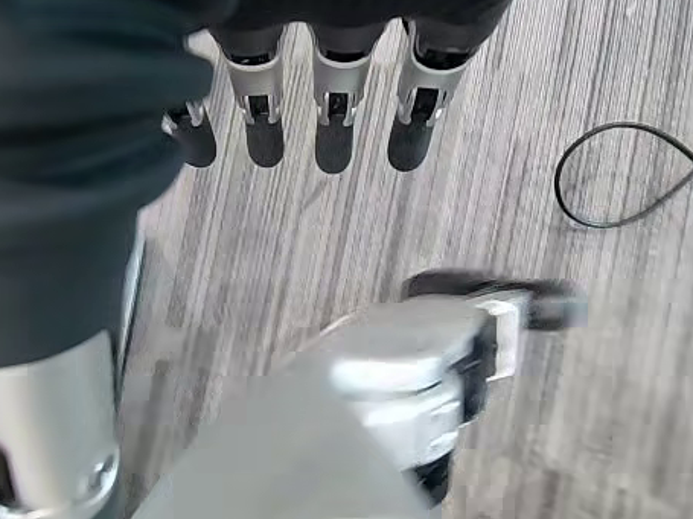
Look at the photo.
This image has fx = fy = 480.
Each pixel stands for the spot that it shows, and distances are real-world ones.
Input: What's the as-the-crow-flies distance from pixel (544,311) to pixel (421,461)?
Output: 35.5 cm.
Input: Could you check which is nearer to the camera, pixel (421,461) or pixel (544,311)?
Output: Pixel (421,461).
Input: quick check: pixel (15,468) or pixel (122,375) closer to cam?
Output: Pixel (15,468).
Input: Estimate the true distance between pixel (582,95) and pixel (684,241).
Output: 19.4 cm.
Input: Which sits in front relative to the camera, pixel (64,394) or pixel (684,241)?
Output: Pixel (64,394).
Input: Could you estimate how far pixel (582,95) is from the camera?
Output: 58.2 cm.
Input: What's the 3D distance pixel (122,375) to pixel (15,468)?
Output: 64.2 cm.
